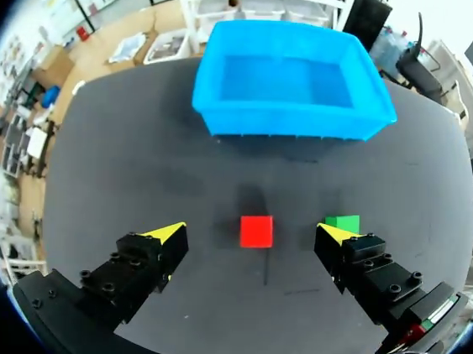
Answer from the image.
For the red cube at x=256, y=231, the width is 31 mm.
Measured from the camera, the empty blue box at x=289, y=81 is 247 mm away.
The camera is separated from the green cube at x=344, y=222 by 161 mm.
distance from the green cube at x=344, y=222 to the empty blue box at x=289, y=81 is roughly 209 mm
